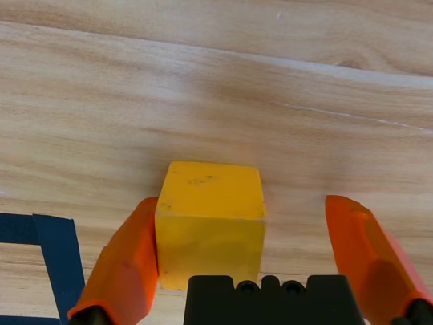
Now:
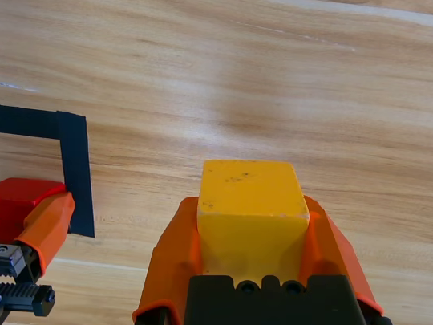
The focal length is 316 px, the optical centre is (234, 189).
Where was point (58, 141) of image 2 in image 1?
[38, 247]
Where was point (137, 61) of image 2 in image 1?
[141, 155]
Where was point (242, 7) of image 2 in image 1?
[294, 85]
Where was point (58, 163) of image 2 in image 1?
[42, 269]
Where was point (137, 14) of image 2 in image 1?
[140, 95]
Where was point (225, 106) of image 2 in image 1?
hidden
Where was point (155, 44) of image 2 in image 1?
[166, 134]
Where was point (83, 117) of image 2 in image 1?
[71, 220]
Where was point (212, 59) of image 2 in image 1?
[248, 151]
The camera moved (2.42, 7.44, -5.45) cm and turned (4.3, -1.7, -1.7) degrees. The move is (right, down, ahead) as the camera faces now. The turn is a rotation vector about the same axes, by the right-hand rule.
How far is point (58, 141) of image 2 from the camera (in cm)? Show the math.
Same point in image 1: (38, 247)
Lens distortion: small
With the camera's turn undone = (38, 247) rotated by (-4.3, 1.7, 1.7) degrees = (46, 265)
Disparity in y = 265 - 141 = 124 px
Pixels from centre = 265 - 189 = 76 px
Depth = (focal length * move down - pixels from centre * move ahead) / disparity = (316 * 7.44 - 76 * (-5.45)) / 124 = (2351.04 - (-414.2)) / 124 = 2765.24 / 124 = 22.3 cm
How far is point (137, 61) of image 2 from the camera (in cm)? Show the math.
Same point in image 1: (141, 155)
Lens distortion: small
With the camera's turn undone = (141, 155) rotated by (-4.3, 1.7, 1.7) degrees = (152, 176)
Disparity in y = 176 - 61 = 115 px
Pixels from centre = 176 - 189 = -13 px
Depth = (focal length * move down - pixels from centre * move ahead) / disparity = (316 * 7.44 - (-13) * (-5.45)) / 115 = (2351.04 - 70.85) / 115 = 2280.19 / 115 = 19.8 cm
